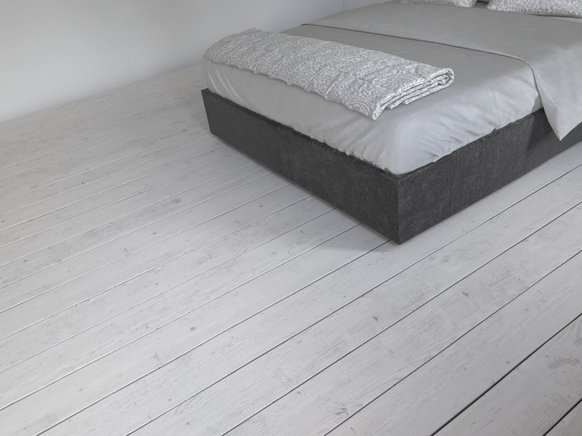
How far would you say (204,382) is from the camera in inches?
60.3

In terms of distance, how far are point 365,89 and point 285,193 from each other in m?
0.76

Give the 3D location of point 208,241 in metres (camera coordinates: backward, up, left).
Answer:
(-2.19, -0.11, 0.36)

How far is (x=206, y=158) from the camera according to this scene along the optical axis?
292 centimetres

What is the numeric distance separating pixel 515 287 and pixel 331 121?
0.89 m

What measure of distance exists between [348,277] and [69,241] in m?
1.33

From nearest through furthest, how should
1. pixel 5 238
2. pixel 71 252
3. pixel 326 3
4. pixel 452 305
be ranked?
pixel 452 305
pixel 71 252
pixel 5 238
pixel 326 3

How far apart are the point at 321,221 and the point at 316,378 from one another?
2.78 ft

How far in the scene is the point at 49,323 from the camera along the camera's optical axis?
6.10 ft

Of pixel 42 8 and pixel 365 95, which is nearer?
pixel 365 95

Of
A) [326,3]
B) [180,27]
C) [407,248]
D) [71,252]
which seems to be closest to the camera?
[407,248]

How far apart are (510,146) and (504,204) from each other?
24cm

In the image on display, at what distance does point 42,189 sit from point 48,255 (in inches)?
29.6

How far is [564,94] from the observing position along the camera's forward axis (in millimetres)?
2018

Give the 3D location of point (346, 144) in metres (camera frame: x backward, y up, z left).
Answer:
(-1.96, 0.28, -0.22)

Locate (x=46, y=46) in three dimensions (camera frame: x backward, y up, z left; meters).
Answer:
(-4.05, 1.36, 1.96)

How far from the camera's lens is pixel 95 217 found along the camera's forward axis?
250 centimetres

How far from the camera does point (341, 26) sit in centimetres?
284

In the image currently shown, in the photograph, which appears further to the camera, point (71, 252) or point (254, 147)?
point (254, 147)

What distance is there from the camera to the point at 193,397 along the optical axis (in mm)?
1491

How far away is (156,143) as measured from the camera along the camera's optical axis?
3.19 meters

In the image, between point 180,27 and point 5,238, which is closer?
point 5,238

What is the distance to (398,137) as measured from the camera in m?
1.74
